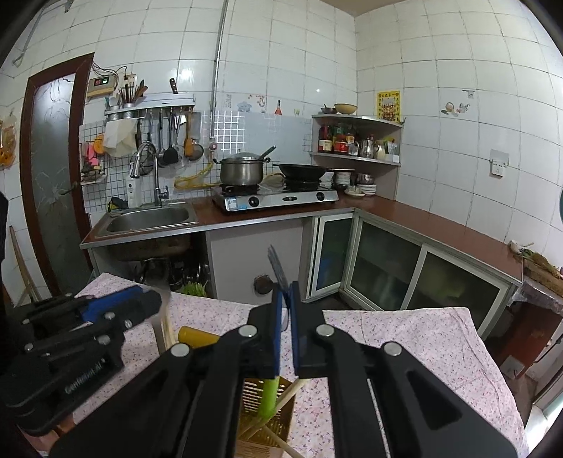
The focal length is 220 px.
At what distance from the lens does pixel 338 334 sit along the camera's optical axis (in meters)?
0.075

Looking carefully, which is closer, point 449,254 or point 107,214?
point 449,254

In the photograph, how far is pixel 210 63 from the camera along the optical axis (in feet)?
3.697

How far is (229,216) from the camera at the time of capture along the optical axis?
1044 millimetres

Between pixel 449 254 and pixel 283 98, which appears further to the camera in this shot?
pixel 283 98

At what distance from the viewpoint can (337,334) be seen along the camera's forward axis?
75 millimetres

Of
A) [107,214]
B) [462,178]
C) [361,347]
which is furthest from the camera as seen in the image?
[462,178]

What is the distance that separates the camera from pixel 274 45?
4.157 feet

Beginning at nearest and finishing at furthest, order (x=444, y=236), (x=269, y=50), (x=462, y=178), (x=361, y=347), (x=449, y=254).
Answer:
(x=361, y=347) < (x=449, y=254) < (x=444, y=236) < (x=462, y=178) < (x=269, y=50)

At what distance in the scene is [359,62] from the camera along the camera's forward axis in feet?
5.295

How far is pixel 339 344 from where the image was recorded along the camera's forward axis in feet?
0.225

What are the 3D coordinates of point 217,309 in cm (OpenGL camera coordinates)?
(-14.1, -17.9, -44.9)

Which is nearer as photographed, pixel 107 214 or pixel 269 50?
pixel 107 214

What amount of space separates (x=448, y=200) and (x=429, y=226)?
0.409 metres

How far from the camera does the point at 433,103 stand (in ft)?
3.732

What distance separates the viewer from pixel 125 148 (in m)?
0.976

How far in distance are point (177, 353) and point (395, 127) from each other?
191.3 centimetres

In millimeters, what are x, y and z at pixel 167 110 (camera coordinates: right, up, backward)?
(-698, 724, -1070)

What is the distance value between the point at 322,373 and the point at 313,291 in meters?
1.437

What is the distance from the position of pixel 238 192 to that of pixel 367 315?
92.8cm

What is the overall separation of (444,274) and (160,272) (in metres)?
1.610

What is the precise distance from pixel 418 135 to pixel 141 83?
1988 millimetres

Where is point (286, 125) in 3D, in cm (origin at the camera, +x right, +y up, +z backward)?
(4.0, 79.6, -156.8)
